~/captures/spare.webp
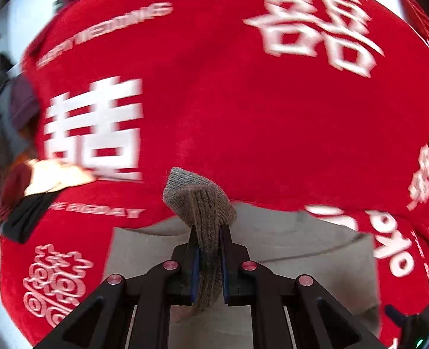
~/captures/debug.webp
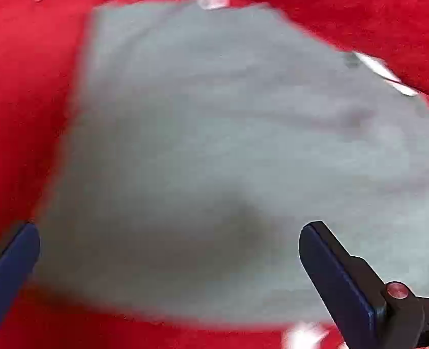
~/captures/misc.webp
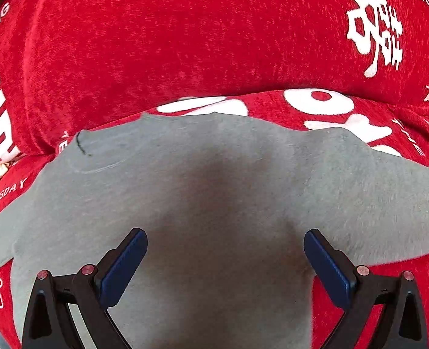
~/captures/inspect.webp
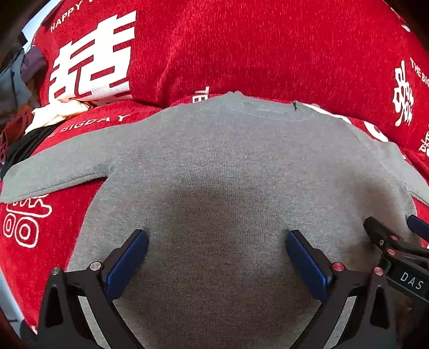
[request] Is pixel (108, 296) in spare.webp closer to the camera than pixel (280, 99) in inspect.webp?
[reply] yes
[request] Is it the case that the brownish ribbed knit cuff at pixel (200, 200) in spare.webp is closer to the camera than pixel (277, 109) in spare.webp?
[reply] yes
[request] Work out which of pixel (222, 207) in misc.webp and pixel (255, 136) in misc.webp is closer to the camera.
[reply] pixel (222, 207) in misc.webp
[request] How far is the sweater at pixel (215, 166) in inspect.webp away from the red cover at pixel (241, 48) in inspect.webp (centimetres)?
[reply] 24 cm
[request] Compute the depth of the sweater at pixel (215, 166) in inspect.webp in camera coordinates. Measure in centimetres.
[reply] 16 cm
